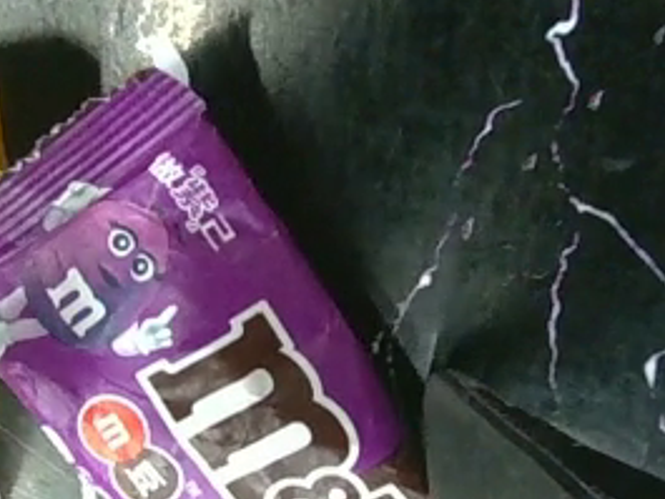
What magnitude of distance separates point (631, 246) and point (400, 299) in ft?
0.108

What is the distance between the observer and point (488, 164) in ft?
0.454

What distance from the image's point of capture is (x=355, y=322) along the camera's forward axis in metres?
0.154

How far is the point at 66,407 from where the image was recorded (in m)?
0.137

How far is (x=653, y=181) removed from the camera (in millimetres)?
134

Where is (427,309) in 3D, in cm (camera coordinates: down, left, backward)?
(0.9, -1.4, -15.0)

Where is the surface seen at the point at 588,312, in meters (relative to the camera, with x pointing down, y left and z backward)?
(0.009, -0.035, -0.144)

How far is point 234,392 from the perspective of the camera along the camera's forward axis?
0.136m

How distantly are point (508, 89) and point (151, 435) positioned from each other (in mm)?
68

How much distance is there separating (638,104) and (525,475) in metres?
0.052

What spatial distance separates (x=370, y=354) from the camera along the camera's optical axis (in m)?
0.156

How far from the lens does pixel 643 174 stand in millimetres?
134

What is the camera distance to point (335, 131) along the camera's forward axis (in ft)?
0.466

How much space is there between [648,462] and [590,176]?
0.045 metres

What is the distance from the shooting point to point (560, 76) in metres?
0.131

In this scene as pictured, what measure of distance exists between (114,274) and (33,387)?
0.022 metres

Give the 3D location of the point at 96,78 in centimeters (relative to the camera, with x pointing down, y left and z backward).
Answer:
(-2.6, 3.6, -14.8)

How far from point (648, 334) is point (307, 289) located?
48mm
